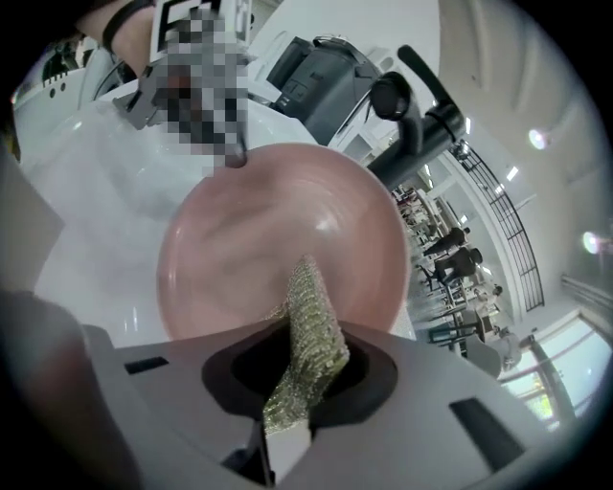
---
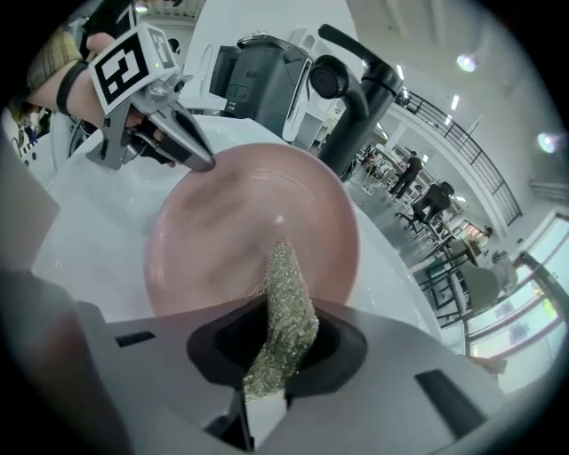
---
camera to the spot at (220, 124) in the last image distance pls 0.26 m.
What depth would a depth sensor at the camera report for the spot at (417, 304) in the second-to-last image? 1.63 m.
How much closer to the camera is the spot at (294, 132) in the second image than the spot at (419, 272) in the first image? 1.24 m.
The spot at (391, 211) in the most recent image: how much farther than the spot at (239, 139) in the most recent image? 2.02 m.
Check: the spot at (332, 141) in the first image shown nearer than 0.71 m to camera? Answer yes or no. No.
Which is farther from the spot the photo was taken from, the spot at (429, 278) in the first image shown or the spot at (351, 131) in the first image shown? The spot at (429, 278) in the first image shown.
